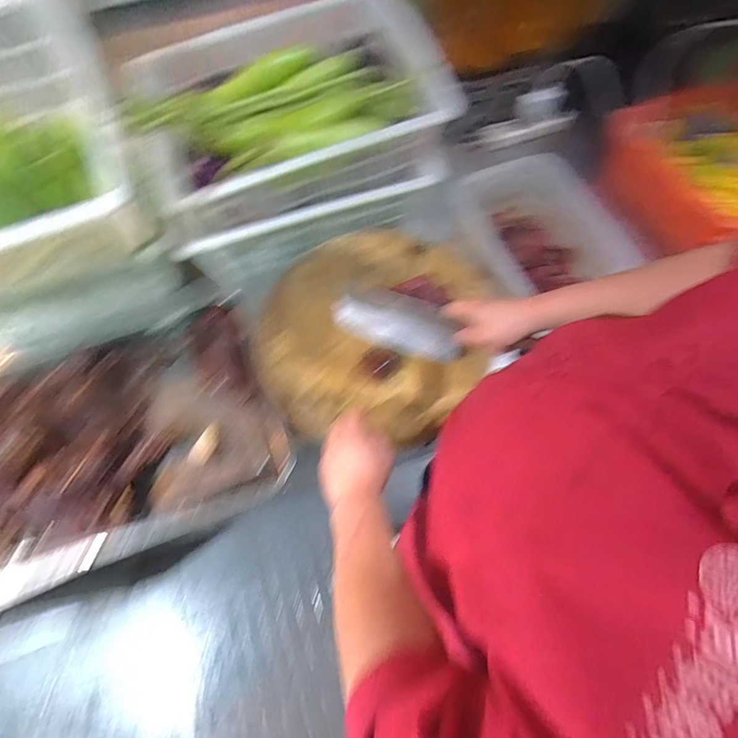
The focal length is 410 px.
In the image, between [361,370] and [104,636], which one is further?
[104,636]

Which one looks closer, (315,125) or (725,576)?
(725,576)

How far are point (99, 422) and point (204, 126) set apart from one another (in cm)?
53.8

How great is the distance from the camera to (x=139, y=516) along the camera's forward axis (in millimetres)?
672

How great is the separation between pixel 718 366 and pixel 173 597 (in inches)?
64.37

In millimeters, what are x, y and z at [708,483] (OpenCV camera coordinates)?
(158, 53, 192)

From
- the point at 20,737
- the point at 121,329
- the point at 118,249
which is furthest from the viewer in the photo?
the point at 20,737

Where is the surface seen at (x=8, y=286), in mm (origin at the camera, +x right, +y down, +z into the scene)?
(-604, -138, 688)

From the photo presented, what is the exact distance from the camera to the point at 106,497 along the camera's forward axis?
671 mm

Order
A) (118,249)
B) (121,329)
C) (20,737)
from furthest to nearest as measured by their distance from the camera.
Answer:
(20,737) → (121,329) → (118,249)

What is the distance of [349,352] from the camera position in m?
0.708

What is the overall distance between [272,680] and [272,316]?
1.276 metres

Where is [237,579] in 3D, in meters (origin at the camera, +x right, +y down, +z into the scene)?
(-0.450, 0.720, 1.406)

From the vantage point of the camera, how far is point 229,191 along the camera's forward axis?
666 mm

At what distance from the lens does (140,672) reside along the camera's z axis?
1.320 metres

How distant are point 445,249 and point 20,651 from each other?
5.422ft

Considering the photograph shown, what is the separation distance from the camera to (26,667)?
1.306 metres

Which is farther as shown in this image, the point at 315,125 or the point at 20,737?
the point at 20,737

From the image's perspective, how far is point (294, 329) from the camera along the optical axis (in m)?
0.719

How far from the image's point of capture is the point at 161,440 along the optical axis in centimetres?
71.9

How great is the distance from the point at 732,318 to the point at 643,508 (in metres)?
0.158

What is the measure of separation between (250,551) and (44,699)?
0.743 m

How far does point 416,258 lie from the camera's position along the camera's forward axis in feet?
2.558
